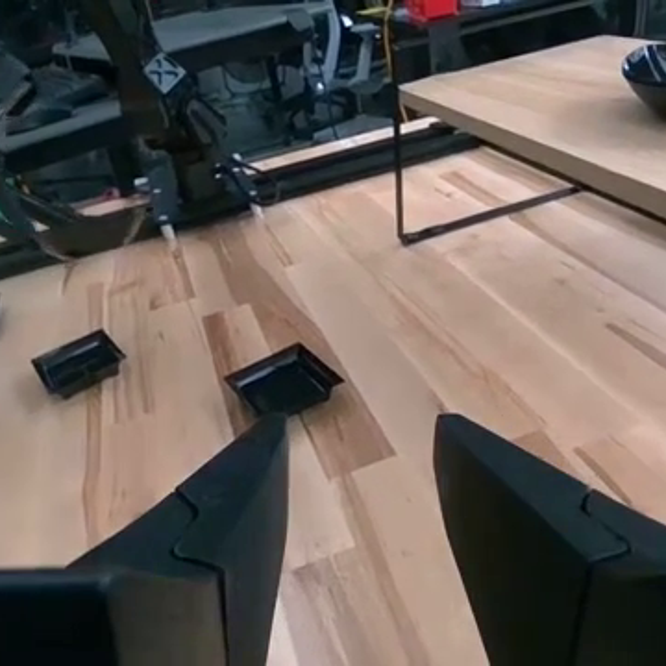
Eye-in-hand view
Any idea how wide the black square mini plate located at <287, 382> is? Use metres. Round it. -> 0.06 metres.
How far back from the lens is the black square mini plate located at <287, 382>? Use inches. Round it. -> 16 inches.
